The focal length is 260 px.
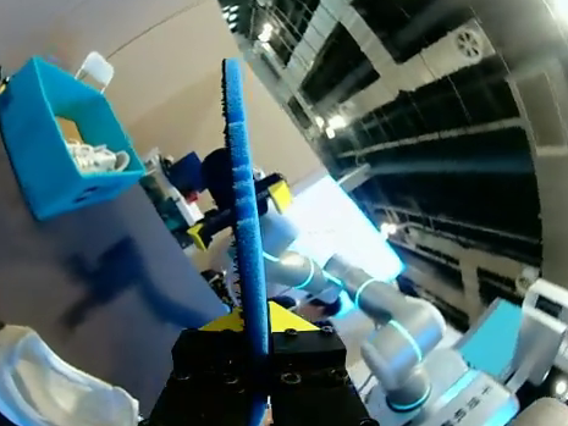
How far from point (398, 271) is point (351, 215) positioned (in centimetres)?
59.8

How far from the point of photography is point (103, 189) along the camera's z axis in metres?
0.468

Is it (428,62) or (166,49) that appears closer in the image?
(166,49)

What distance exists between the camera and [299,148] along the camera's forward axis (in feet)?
8.121

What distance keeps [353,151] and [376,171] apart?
2.830ft

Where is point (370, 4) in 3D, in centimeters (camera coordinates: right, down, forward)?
(174.3, -384.4, 344.6)

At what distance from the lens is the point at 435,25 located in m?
2.834

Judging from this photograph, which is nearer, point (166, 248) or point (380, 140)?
point (166, 248)

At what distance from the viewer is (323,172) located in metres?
2.462

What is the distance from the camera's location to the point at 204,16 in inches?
73.33

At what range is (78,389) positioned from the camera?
6.28 inches

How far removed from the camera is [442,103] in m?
3.850

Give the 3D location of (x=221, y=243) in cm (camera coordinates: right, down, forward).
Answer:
(-57.0, 28.4, 232.1)

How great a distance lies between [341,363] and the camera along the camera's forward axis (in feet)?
0.241

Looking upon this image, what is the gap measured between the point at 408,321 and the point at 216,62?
9.219 feet

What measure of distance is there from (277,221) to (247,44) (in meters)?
7.800

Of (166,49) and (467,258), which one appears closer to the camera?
(166,49)
